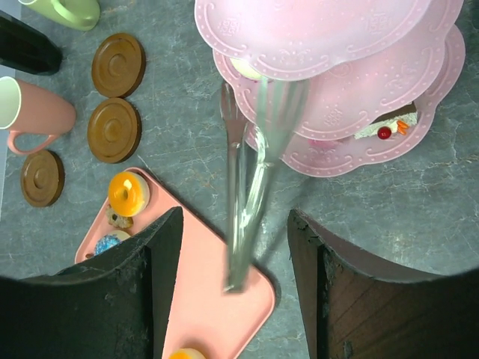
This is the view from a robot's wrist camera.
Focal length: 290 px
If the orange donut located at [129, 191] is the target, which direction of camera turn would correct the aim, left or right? left
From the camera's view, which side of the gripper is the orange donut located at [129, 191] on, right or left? left
